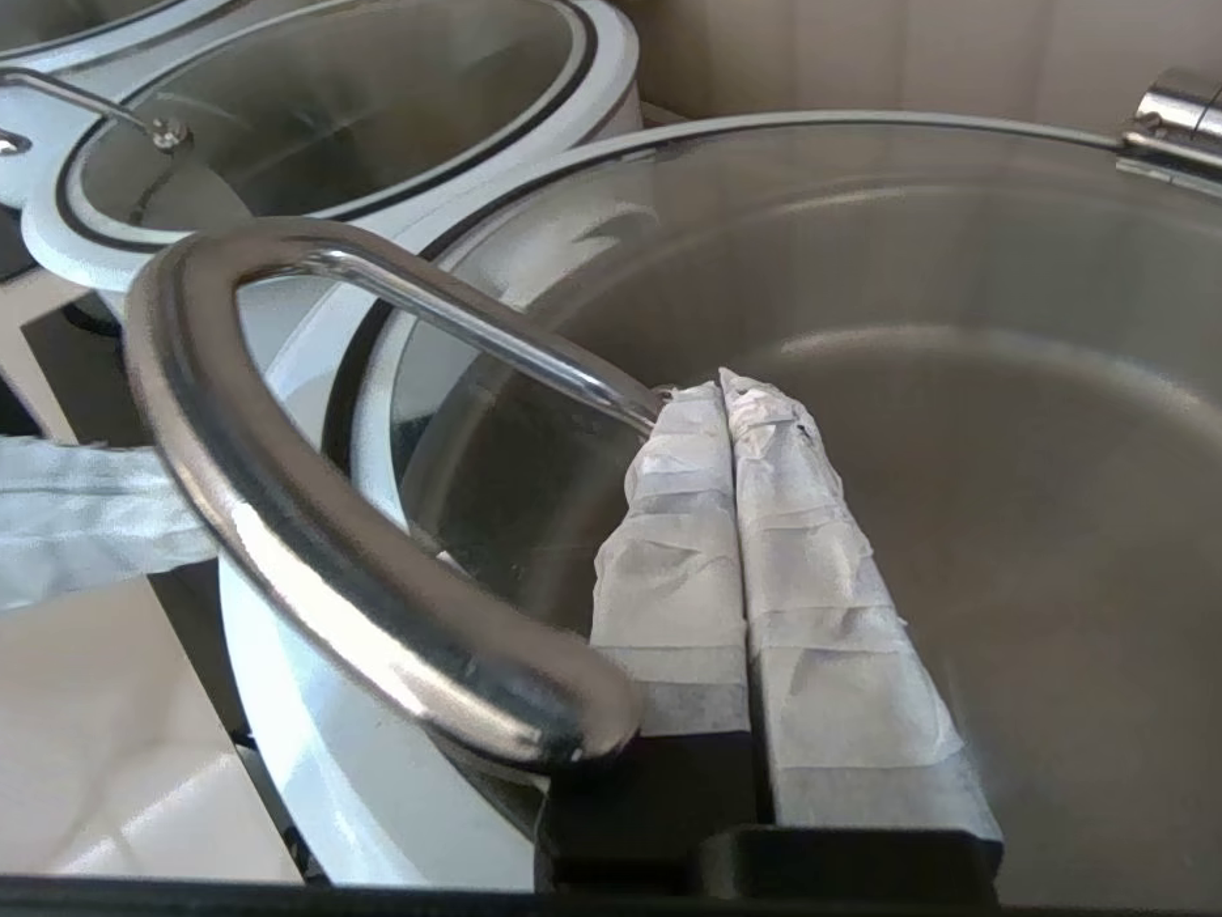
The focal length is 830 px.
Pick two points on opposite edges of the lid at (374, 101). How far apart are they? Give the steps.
Real span ≈ 33.8 cm
Edges: (29, 205), (629, 25)
Span in the image = √((629 - 29)² + (205 - 25)²) = 626 px
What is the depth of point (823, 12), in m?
0.45
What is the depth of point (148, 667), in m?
0.36
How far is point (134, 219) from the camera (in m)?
0.42
